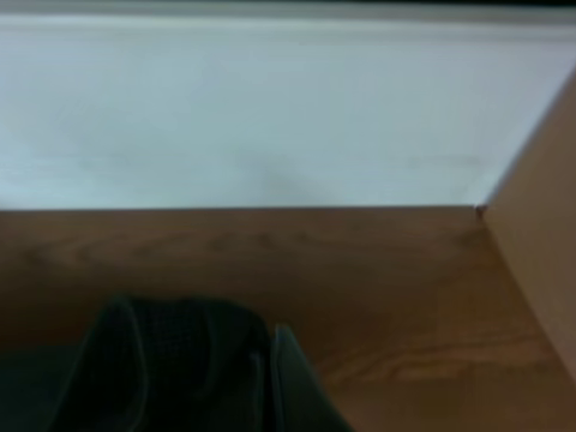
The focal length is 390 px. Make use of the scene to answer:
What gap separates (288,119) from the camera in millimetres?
637

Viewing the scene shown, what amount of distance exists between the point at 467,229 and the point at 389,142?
0.264 m

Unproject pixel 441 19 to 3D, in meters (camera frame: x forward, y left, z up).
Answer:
(0.544, -0.209, 0.270)

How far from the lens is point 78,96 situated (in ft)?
1.855

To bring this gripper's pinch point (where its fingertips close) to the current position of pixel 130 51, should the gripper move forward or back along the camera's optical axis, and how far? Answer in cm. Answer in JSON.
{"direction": "forward", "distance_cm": 42.8}

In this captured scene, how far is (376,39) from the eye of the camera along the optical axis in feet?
1.805

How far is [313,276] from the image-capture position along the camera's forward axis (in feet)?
2.296

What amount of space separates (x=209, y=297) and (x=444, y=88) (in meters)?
0.508

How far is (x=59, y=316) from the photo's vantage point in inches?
23.83

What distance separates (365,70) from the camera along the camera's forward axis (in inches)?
23.06

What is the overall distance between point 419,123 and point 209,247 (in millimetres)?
430

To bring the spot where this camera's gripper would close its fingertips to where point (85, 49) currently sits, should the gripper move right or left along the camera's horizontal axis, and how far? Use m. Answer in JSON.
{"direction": "left", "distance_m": 0.272}

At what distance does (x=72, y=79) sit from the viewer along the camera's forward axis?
0.543 meters

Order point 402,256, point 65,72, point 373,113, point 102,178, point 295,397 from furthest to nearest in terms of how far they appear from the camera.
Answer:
point 402,256 → point 102,178 → point 373,113 → point 65,72 → point 295,397

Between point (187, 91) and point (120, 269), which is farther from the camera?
point (120, 269)

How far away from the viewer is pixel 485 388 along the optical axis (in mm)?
597

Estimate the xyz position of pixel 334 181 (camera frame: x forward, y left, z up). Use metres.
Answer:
(0.759, -0.088, 0.066)

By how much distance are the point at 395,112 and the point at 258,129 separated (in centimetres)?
22.6

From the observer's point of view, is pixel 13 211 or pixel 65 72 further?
pixel 13 211

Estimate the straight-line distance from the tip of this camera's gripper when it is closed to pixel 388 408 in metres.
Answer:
0.548

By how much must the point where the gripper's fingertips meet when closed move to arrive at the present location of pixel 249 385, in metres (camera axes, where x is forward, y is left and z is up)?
(-0.026, 0.001, 0.004)

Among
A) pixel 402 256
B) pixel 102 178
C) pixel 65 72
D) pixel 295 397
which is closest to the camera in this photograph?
pixel 295 397

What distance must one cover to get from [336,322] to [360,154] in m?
0.297

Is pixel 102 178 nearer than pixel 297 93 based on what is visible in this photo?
No

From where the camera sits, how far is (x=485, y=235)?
2.623ft

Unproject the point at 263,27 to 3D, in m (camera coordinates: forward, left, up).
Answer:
(0.521, 0.034, 0.255)

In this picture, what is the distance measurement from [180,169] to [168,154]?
0.041 meters
